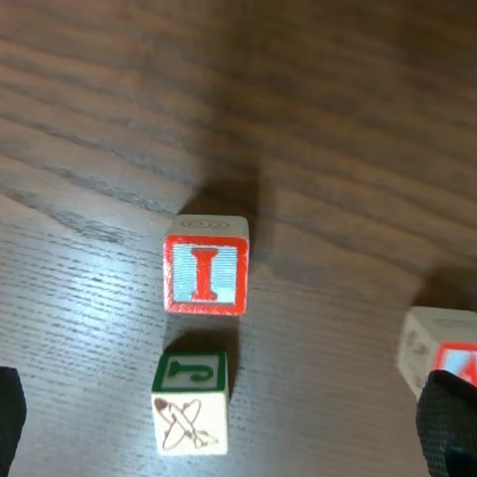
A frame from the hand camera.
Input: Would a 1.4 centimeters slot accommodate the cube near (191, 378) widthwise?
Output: No
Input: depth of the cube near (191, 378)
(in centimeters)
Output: 17.6 centimeters
